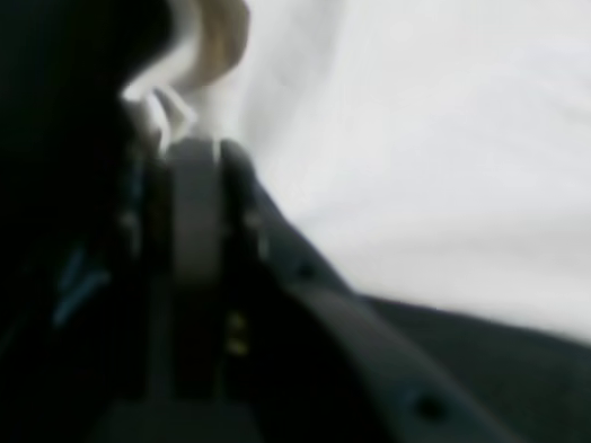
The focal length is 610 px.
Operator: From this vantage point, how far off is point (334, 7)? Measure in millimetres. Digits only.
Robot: 151
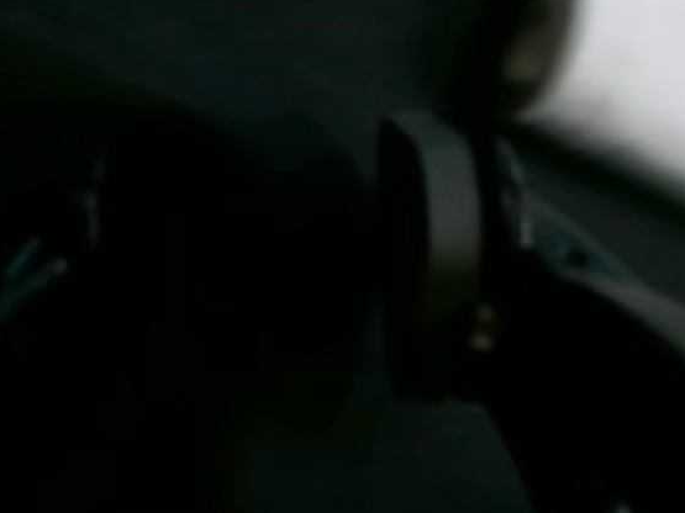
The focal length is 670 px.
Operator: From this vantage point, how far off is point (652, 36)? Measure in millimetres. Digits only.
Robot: 146
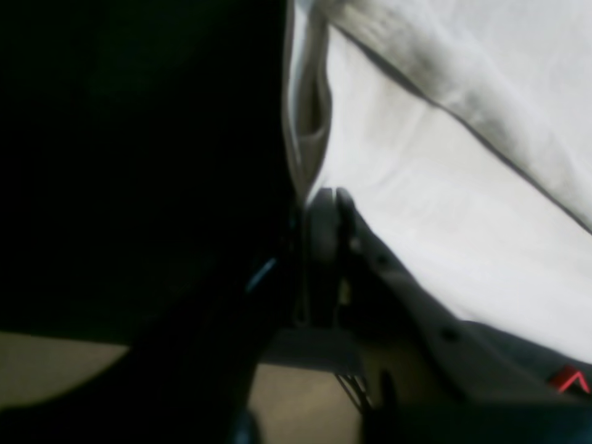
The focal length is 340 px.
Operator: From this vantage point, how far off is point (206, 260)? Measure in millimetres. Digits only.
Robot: 139
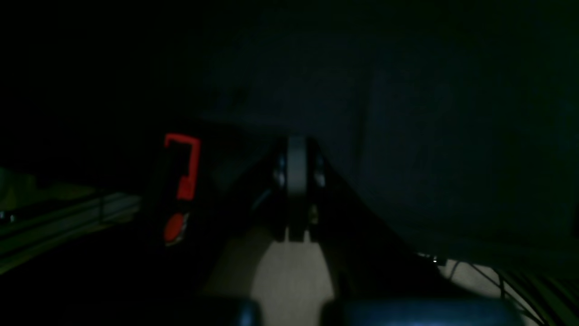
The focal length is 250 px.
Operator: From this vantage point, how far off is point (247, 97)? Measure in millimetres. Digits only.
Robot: 200
